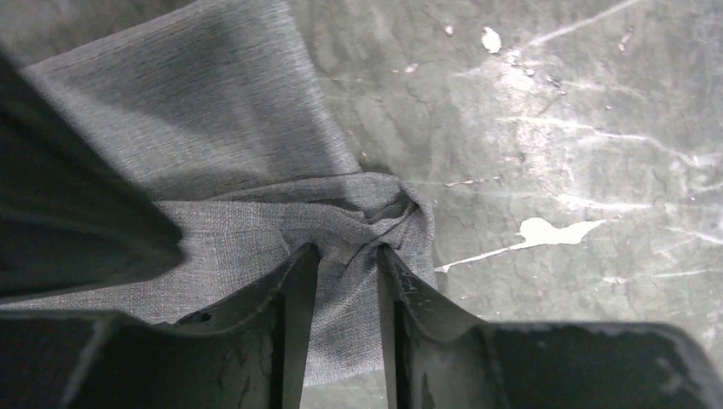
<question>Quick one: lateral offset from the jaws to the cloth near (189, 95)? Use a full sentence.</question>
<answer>The sideways correction needed to align the end effector with the cloth near (189, 95) is 5.4 cm to the left.</answer>
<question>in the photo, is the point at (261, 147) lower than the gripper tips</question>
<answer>No.</answer>
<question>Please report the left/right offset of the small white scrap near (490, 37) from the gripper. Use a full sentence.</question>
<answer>To be in line with the small white scrap near (490, 37), the fingertips should slide 5.0 cm to the right.</answer>
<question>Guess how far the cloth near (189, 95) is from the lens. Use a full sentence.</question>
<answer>The camera sees the cloth near (189, 95) at a depth of 12.9 cm.</answer>
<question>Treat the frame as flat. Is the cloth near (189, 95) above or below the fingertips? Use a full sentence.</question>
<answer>The cloth near (189, 95) appears above the fingertips in the frame.</answer>
